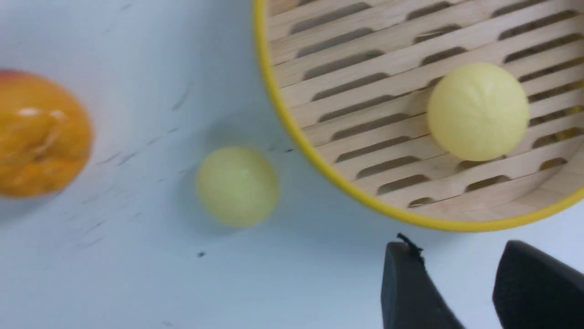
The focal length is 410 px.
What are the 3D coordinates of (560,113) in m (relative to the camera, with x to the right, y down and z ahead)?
(0.162, -0.034, 0.252)

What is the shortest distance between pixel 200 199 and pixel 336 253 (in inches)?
4.00

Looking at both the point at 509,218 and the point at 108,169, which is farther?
the point at 108,169

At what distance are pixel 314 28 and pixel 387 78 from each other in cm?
5.2

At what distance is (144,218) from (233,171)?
0.080 m

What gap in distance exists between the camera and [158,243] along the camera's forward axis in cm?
29.2

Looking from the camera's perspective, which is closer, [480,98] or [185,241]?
[480,98]

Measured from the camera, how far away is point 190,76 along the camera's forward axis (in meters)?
0.278

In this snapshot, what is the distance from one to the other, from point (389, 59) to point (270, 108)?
84 mm

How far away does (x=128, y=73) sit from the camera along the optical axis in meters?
0.279

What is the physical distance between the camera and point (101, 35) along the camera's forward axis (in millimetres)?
276

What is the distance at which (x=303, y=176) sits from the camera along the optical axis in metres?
0.285

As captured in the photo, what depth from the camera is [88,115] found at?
0.282 m

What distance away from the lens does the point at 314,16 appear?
23.8 cm

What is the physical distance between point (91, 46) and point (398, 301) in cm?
27.0

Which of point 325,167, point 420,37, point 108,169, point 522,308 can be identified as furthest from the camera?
point 108,169

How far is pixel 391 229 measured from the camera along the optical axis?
0.944ft

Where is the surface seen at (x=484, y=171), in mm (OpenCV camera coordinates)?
(117, 1, 255)

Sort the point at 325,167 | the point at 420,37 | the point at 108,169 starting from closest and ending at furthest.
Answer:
the point at 325,167, the point at 420,37, the point at 108,169

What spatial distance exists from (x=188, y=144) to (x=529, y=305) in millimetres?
231

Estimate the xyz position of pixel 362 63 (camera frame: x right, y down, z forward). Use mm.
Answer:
(41, -63, 245)

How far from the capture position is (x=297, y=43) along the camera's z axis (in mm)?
242
